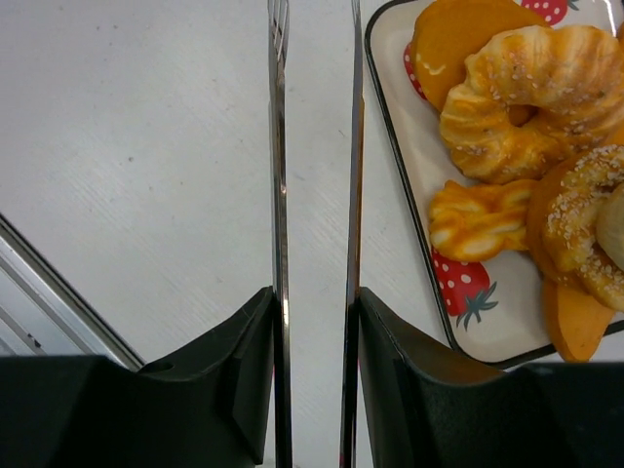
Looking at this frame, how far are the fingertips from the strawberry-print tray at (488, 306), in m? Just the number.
0.269

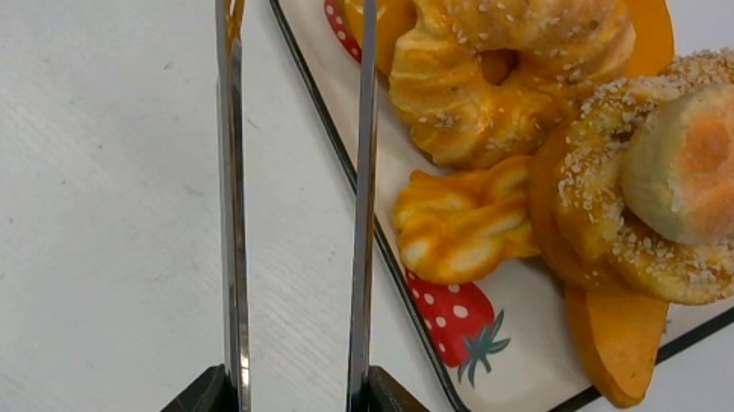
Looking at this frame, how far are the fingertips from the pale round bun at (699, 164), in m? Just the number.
0.182

